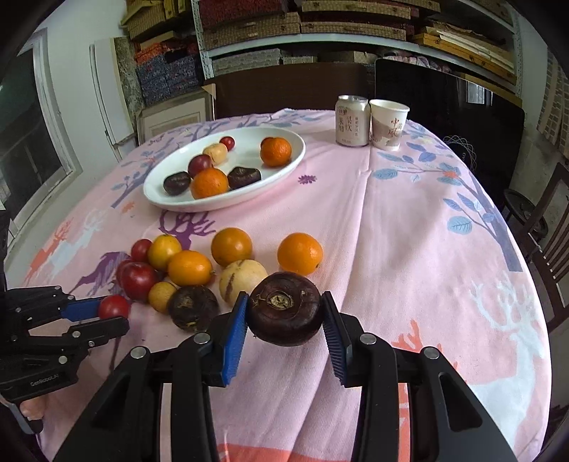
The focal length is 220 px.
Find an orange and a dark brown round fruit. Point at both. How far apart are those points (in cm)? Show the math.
Orange: pixel (299, 254), depth ~ 17.0 cm
Dark brown round fruit: pixel (283, 307), depth ~ 10.7 cm
Difference across the image ~ 2.6 cm
Depth difference = 17.0 - 10.7 = 6.3 cm
Total distance = sqrt(difference across the image**2 + depth difference**2) = sqrt(2.6**2 + 6.3**2) = 6.8 cm
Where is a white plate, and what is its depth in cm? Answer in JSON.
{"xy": [245, 154], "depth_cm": 35.6}
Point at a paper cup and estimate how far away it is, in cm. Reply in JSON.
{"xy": [388, 114], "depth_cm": 28.6}
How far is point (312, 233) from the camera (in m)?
0.221
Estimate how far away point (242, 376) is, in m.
0.132
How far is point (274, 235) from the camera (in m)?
0.225
